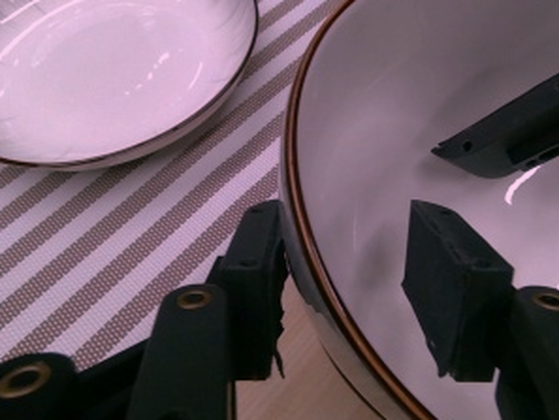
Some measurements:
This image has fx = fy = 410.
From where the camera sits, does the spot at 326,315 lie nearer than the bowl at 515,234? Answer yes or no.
Yes
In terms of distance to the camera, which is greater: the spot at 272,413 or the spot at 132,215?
The spot at 132,215
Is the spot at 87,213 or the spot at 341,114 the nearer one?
The spot at 341,114
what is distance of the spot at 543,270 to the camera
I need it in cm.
16.1 centimeters
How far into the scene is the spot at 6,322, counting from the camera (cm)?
19.6 centimeters
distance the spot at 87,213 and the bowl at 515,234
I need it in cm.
20.6 centimeters
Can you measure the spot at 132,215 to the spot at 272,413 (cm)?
11.9 centimeters
